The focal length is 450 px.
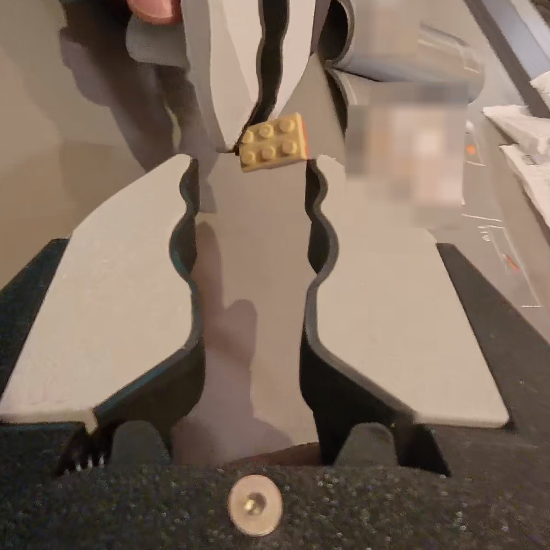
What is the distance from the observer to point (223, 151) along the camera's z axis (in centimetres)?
15.5

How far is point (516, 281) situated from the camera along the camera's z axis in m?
0.297

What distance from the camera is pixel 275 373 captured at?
0.191 meters

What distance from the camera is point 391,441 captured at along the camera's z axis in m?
0.065

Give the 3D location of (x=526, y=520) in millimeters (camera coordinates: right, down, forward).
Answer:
(29, 27, 60)

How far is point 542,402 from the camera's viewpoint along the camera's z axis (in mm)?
71

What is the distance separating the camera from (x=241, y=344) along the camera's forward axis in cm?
18.7

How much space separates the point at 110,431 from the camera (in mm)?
68

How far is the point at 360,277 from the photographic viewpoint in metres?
0.088

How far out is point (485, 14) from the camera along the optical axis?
48.9cm
